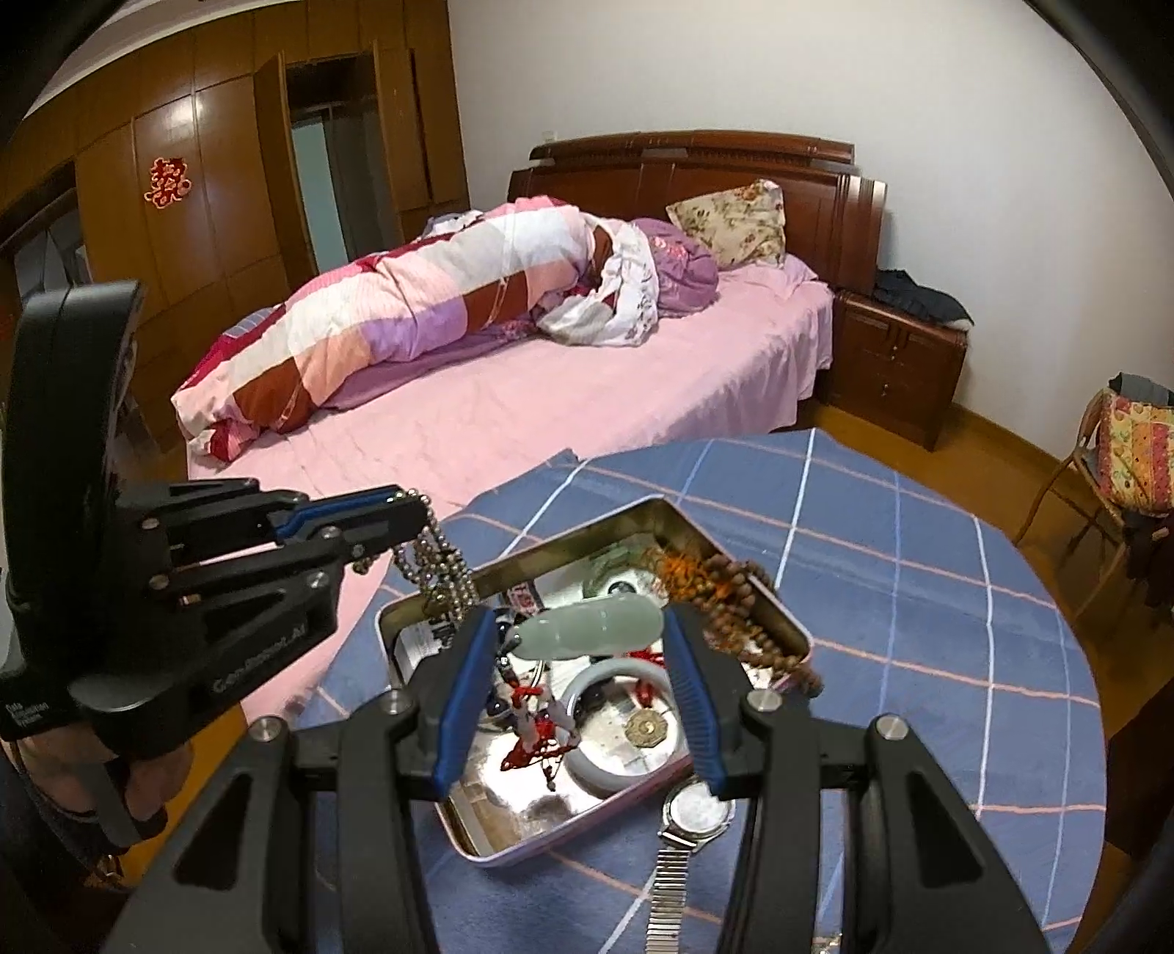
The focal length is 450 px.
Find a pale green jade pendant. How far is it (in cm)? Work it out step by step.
Pixel: (592, 623)
Edges: (578, 602), (586, 655)
Size in pixels = √((586 - 578)² + (655 - 602)²) = 54 px
Actual size ≈ 1.5 cm
Depth = focal length × actual size / size in pixels = 450 × 1.5 / 54 = 12.5 cm
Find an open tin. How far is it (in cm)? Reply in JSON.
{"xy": [793, 633], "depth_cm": 21.2}
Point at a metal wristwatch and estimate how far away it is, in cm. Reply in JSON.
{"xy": [694, 814], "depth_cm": 17.8}
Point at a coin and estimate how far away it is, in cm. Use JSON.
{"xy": [645, 726], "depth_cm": 22.0}
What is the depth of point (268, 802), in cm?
4.6
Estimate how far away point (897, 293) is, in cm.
123.6
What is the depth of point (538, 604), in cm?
28.4
